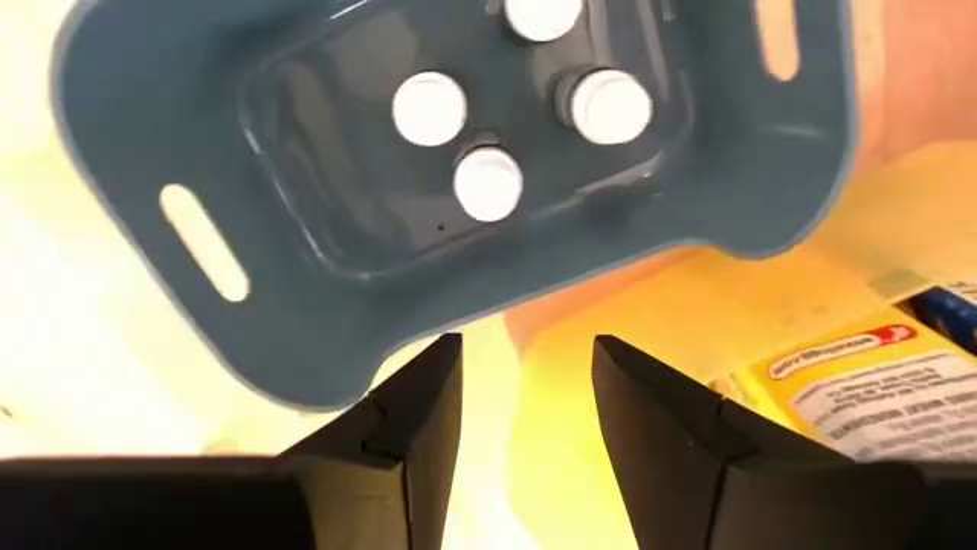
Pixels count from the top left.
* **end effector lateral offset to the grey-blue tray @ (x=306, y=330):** left: 2.5 in
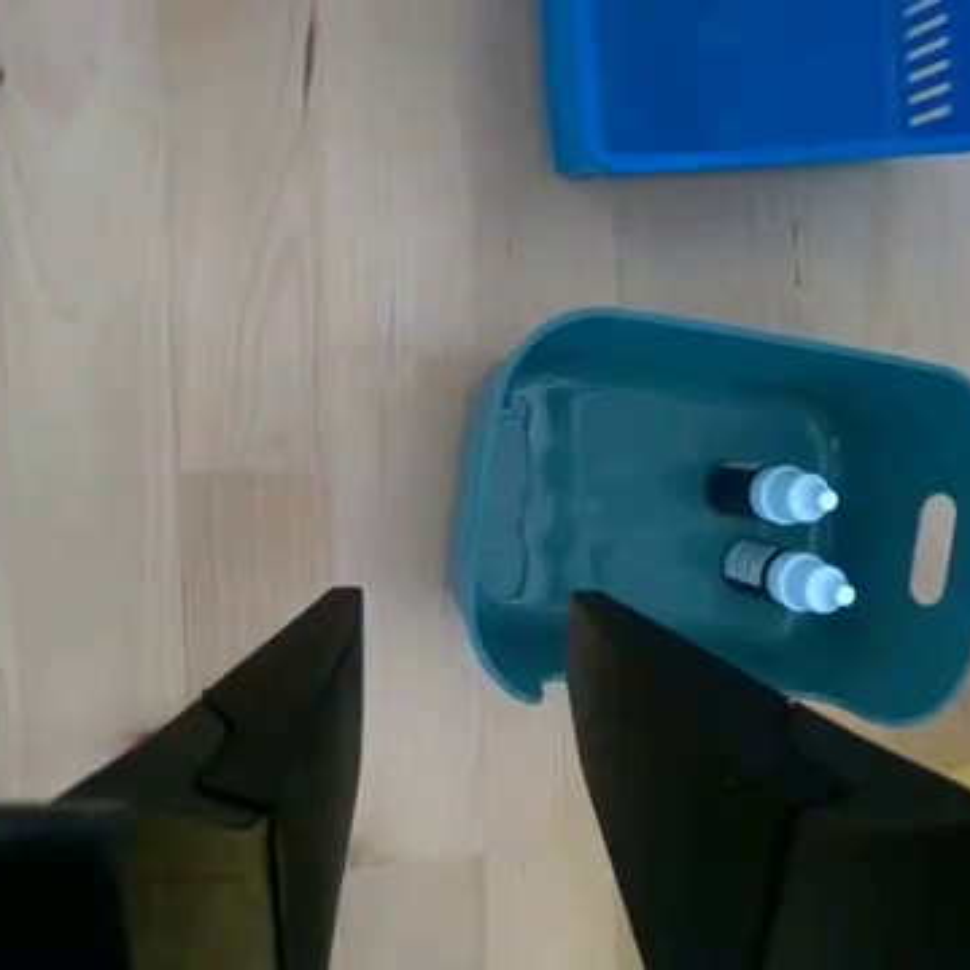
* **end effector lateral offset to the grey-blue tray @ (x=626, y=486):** right: 2.6 in
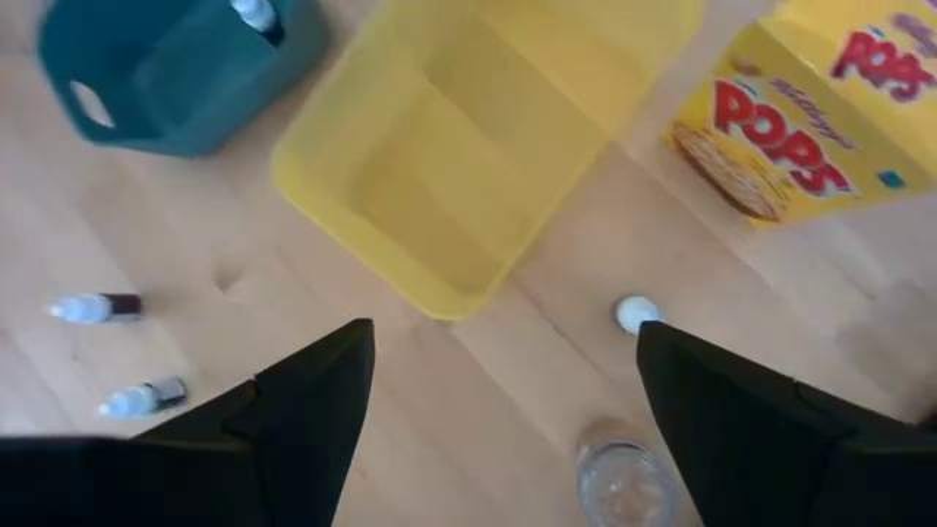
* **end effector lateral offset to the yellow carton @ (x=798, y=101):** right: 3.8 in
